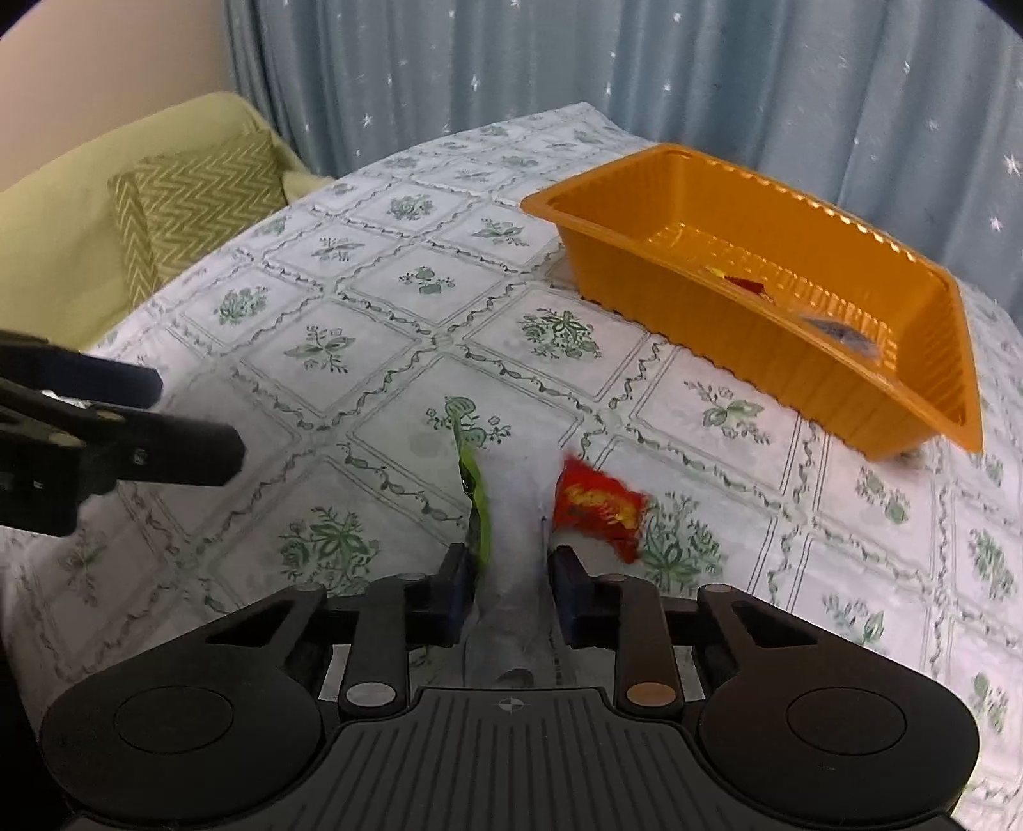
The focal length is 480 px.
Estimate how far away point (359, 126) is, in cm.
91.8
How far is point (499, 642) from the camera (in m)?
0.120
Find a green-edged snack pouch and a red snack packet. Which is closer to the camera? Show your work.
Green-edged snack pouch: at (477, 537), depth ≈ 13.4 cm
Red snack packet: at (594, 503), depth ≈ 17.3 cm
Depths: 13.4 < 17.3
Closer: green-edged snack pouch
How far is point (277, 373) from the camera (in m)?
0.238
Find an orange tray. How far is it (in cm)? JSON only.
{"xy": [655, 226], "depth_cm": 34.4}
